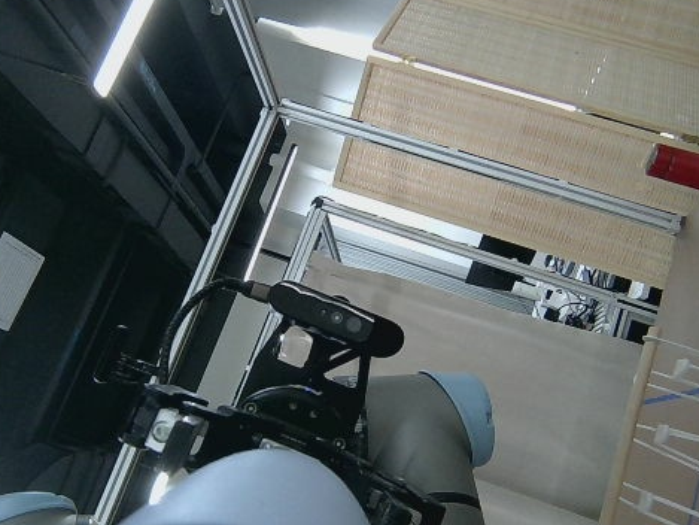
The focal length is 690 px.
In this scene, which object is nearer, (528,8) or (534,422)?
(534,422)

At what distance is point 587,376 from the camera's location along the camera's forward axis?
6.325 feet

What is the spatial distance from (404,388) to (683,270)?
1.018 metres

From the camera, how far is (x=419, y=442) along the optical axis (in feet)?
1.606

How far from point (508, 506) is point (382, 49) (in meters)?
1.337

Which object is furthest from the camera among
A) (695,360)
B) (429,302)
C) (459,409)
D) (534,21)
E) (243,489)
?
(534,21)

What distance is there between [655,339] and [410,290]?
4.244 feet

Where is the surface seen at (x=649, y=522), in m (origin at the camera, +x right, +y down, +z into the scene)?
(0.471, 0.410, 1.077)

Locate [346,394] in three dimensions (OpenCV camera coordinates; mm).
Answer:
(-2, 85, 438)

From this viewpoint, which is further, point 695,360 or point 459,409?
point 695,360

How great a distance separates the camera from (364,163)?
2.041 meters

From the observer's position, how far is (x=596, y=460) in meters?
1.864

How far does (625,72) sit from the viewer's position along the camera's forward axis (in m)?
2.053

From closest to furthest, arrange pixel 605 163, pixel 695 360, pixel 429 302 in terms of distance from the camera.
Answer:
pixel 695 360
pixel 605 163
pixel 429 302

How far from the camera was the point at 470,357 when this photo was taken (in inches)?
77.60

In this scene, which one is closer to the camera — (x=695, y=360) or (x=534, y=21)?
(x=695, y=360)

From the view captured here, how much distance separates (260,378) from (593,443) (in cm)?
167.0

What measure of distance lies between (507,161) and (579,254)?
0.329 meters

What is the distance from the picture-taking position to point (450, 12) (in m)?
2.199

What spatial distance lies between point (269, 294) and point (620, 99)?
72.70 inches

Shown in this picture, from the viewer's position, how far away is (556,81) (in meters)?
2.042

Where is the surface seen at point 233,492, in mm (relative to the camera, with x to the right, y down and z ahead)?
(-24, 47, 138)

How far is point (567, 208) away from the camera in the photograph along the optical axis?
1.970 meters
